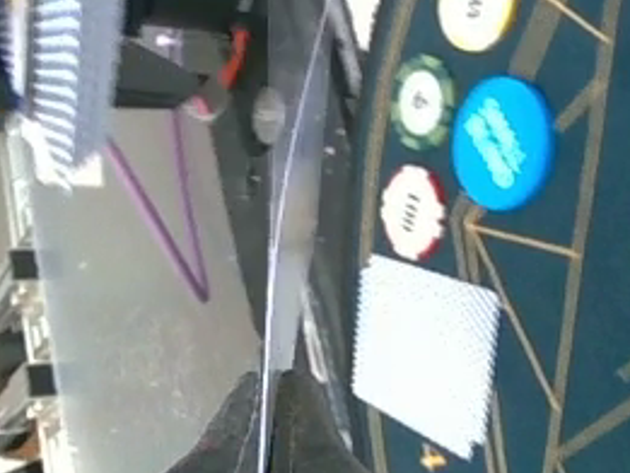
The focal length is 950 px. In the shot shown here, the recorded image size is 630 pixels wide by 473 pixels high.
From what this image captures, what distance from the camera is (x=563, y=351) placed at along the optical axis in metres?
0.344

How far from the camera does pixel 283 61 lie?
50.9 cm

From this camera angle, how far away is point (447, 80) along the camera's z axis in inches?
15.57

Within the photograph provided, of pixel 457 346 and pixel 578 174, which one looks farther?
pixel 457 346

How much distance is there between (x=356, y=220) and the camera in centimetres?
45.4

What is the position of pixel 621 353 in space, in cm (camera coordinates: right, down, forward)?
(10.5, 4.0, 32.1)

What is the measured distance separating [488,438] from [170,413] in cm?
32.5

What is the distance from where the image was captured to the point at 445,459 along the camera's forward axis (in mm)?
402

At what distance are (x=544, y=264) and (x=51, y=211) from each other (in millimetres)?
616

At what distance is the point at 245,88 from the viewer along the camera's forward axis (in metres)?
0.549

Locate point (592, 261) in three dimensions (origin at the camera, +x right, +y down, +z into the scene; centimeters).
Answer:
(9.7, 0.9, 33.1)

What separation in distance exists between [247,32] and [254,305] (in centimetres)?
15.4

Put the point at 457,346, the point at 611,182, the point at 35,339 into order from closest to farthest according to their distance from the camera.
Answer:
1. the point at 611,182
2. the point at 457,346
3. the point at 35,339

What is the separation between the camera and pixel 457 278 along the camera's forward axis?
1.288 ft

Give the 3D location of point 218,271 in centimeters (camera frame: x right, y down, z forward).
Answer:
(-5.9, 2.2, 58.4)

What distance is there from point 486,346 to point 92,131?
0.225 m

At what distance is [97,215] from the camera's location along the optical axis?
0.769 metres

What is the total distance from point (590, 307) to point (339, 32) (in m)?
0.206

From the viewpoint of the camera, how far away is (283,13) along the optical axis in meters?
0.509

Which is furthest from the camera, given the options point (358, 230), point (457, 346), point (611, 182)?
point (358, 230)

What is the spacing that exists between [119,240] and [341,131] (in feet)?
1.016

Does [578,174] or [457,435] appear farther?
[457,435]

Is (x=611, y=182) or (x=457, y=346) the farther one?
(x=457, y=346)
